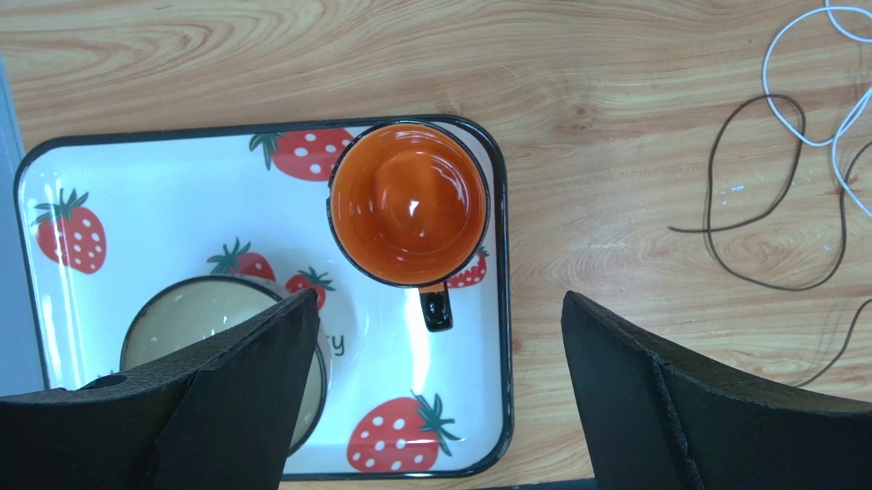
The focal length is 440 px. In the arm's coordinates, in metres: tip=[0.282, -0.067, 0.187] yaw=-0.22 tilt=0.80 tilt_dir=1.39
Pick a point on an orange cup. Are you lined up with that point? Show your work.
Orange cup: at (409, 204)
Going straight down, the gripper lands at: (449, 271)
Error right in the image: about -0.031 m
Error up in the image: about 0.038 m
Image right, in the arm's axes = (cos(yaw), sin(yaw)) = (cos(-0.22), sin(-0.22)) = (0.976, -0.218)
Image up, in the arm's axes = (-sin(yaw), cos(yaw)) = (0.218, 0.976)
Move = error right * image right + error up * image up = -0.031 * (0.976, -0.218) + 0.038 * (0.218, 0.976) = (-0.022, 0.044) m
Target = tip + move = (0.282, -0.067) + (-0.022, 0.044) = (0.260, -0.023) m
Distance to move = sqrt((-0.022)^2 + 0.044^2) = 0.049 m
Lined up (within 0.02 m)? 0.049 >= 0.02, so no
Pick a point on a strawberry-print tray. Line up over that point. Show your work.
Strawberry-print tray: at (154, 194)
Going straight down, the gripper lands at: (449, 271)
Error right in the image: about -0.224 m
Error up in the image: about 0.045 m
Image right, in the arm's axes = (cos(yaw), sin(yaw)) = (cos(-0.22), sin(-0.22)) = (0.976, -0.218)
Image up, in the arm's axes = (-sin(yaw), cos(yaw)) = (0.218, 0.976)
Move = error right * image right + error up * image up = -0.224 * (0.976, -0.218) + 0.045 * (0.218, 0.976) = (-0.209, 0.093) m
Target = tip + move = (0.282, -0.067) + (-0.209, 0.093) = (0.073, 0.026) m
Distance to move = sqrt((-0.209)^2 + 0.093^2) = 0.229 m
Already lined up (within 0.02 m)? 0.229 >= 0.02, so no
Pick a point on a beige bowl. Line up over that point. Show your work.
Beige bowl: at (195, 316)
Going straight down, the gripper lands at: (449, 271)
Error right in the image: about -0.163 m
Error up in the image: about -0.034 m
Image right, in the arm's axes = (cos(yaw), sin(yaw)) = (cos(-0.22), sin(-0.22)) = (0.976, -0.218)
Image up, in the arm's axes = (-sin(yaw), cos(yaw)) = (0.218, 0.976)
Move = error right * image right + error up * image up = -0.163 * (0.976, -0.218) + (-0.034) * (0.218, 0.976) = (-0.167, 0.002) m
Target = tip + move = (0.282, -0.067) + (-0.167, 0.002) = (0.115, -0.065) m
Distance to move = sqrt((-0.167)^2 + 0.002^2) = 0.167 m
Already lined up (within 0.02 m)? 0.167 >= 0.02, so no
